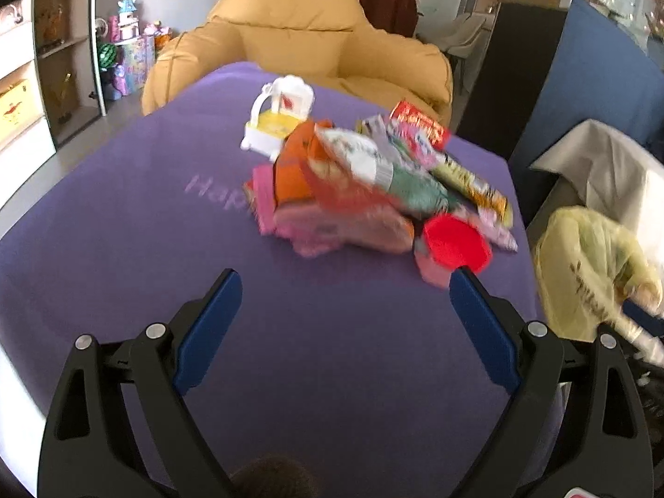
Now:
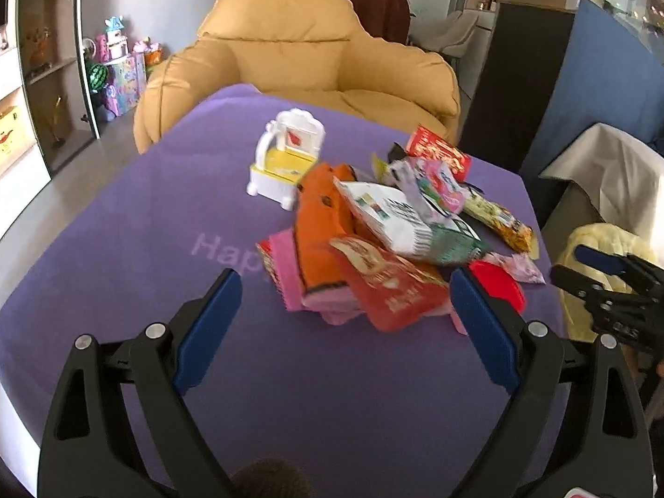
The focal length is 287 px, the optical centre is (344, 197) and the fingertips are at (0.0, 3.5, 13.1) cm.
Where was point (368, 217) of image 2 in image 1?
[335, 149]
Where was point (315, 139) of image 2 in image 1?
[305, 102]
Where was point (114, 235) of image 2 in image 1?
[118, 174]
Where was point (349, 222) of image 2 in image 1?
[322, 157]
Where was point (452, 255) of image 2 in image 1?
[417, 199]
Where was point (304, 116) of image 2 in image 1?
[297, 82]
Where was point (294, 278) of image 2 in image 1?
[269, 202]
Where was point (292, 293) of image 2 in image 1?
[266, 216]
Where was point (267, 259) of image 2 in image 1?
[251, 196]
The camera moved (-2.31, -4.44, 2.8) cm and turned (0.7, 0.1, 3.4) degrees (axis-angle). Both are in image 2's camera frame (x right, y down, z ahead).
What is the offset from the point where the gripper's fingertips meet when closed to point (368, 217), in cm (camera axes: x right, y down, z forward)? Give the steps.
Same point in image 1: (335, 149)
Lens distortion: small
With the camera's turn undone = (335, 149) rotated by (-0.7, -0.1, -3.4) degrees = (332, 153)
Shift in y = 153 − 217 = -64 px
Pixels from centre = 153 − 197 = -44 px
Depth = (focal length × move down − pixels from centre × move ahead) / shift = (287 × (-4.44) − (-44) × 2.8) / (-64) = (-1274.28 − (-123.2)) / (-64) = -1151.08 / (-64) = 18.0 cm
Right of the camera = (x − centre x) × depth / focal length = (368 − 344) × 18.0 / 287 = 1.5 cm
Down from the camera = (y − centre y) × depth / focal length = (217 − 197) × 18.0 / 287 = 1.3 cm
From the fingertips = (right, down, depth) − fingertips = (1.5, 1.3, 18.0) − (0.0, 3.5, 13.1) = (1.5, -2.2, 4.9) cm
Would the fingertips close on that exact spot? no
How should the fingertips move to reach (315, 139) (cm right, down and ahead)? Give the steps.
Same point in image 1: (305, 102)
Lens distortion: too large to triangulate
Depth by eye ≈ 30.5 cm
Right of the camera = (x − centre x) × depth / focal length = (315 − 344) × 30.5 / 287 = -3.1 cm
Down from the camera = (y − centre y) × depth / focal length = (139 − 197) × 30.5 / 287 = -6.2 cm
From the fingertips = (right, down, depth) − fingertips = (-3.1, -6.2, 30.5) − (0.0, 3.5, 13.1) = (-3.1, -9.7, 17.4) cm
Would the fingertips close on that exact spot? no
